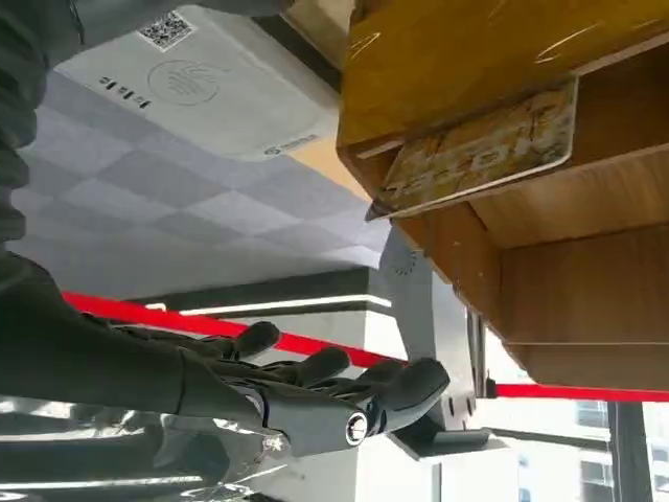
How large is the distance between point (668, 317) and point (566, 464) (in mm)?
3515

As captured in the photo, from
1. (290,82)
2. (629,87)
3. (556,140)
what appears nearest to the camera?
(556,140)

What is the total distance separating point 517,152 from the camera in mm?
105

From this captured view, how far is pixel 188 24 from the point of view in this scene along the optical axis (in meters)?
0.162

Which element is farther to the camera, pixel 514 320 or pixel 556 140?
pixel 514 320

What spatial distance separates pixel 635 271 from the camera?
20.2cm

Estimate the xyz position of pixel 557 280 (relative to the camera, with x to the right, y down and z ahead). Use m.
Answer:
(0.110, 0.015, 0.223)

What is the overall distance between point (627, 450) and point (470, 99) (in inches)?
132.59

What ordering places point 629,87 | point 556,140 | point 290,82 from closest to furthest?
1. point 556,140
2. point 629,87
3. point 290,82

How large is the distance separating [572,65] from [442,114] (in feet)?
0.119

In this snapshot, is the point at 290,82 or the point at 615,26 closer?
the point at 615,26

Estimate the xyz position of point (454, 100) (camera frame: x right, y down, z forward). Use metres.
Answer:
(0.036, -0.045, 0.136)

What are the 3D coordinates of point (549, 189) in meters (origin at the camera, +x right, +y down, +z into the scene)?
(0.096, -0.027, 0.203)

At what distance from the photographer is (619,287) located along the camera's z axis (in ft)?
0.669

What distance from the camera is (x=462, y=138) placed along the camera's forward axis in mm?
127

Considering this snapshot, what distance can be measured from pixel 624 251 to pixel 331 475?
3128mm

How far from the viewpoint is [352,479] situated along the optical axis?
2.865 meters

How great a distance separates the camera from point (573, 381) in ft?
0.752

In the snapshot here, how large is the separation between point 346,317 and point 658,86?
3.156m

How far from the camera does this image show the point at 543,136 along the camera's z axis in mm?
103

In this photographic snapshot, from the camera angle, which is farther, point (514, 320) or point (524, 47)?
point (514, 320)

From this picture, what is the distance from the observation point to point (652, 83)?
13.1cm

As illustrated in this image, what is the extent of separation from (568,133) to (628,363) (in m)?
0.168
